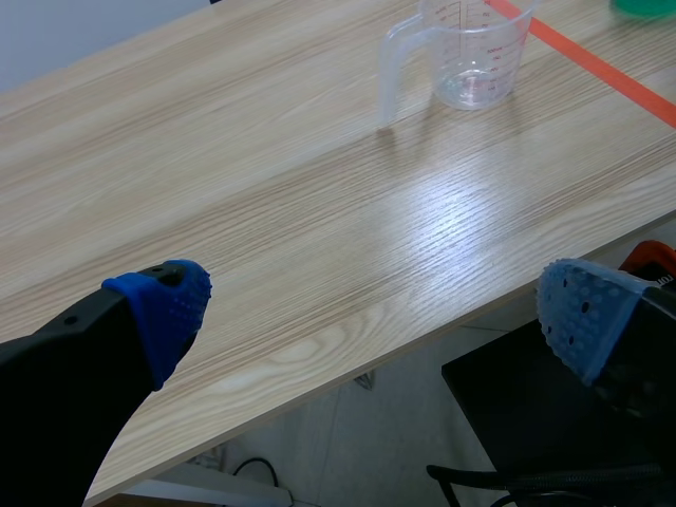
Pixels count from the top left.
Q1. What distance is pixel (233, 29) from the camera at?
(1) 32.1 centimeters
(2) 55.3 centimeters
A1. (2)

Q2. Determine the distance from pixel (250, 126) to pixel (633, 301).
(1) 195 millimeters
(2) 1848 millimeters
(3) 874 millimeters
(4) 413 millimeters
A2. (4)

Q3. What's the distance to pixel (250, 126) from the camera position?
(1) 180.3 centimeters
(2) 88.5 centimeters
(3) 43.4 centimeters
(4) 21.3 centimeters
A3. (3)

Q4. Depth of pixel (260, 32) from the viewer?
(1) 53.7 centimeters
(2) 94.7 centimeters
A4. (1)

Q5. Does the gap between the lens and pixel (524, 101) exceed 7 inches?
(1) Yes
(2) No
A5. (1)

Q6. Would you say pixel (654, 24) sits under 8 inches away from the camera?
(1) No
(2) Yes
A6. (1)

